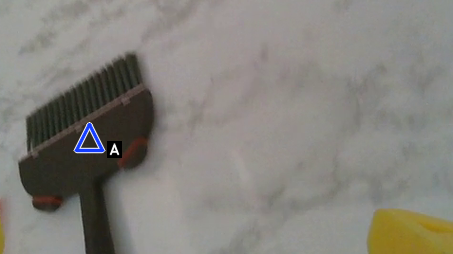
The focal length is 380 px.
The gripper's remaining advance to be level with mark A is 223 mm.
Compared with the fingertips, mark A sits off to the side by 90 mm to the left.
